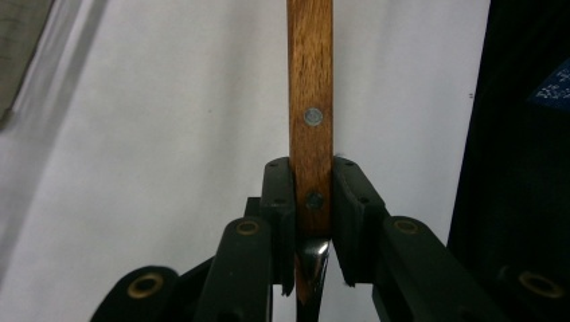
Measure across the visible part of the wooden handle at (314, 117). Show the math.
Real size ≈ 1.2 cm
Edge pixels: (289, 118), (331, 117)
Apparent size = √((331 - 289)² + (118 - 117)²) = 42 px
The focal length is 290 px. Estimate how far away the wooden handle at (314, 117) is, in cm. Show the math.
Distance from the camera = focal length · real size / apparent size = 290 · 1.2 / 42 = 8.3 cm
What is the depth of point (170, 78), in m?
0.160
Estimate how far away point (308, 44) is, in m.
0.082
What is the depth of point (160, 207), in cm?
15.0
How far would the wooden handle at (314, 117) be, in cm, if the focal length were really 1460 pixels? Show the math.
Distance from the camera = focal length · real size / apparent size = 1460 · 1.2 / 42 = 41.7 cm
